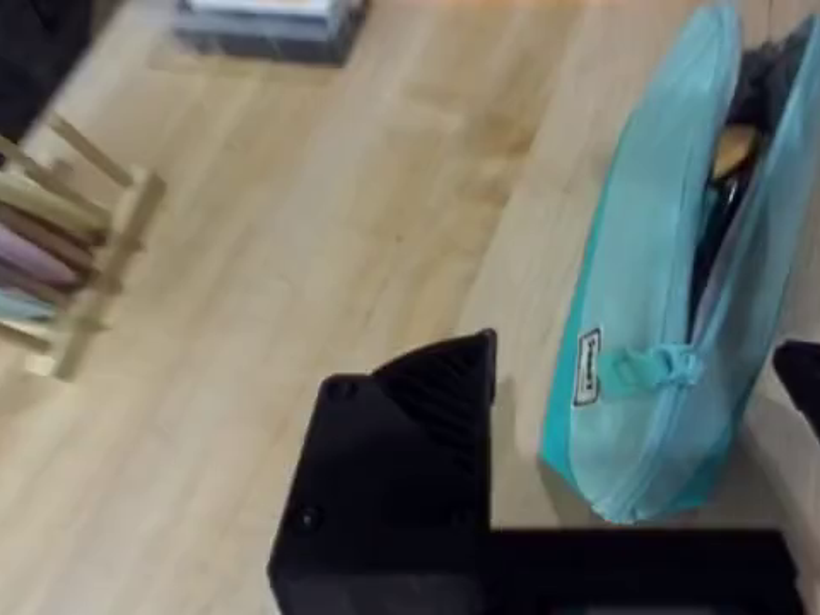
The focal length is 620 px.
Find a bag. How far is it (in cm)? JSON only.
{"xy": [656, 292], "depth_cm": 22.8}
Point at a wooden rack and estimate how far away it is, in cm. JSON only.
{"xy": [111, 274], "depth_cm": 34.8}
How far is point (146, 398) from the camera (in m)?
0.32
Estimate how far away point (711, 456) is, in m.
0.26
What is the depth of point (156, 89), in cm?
40.9
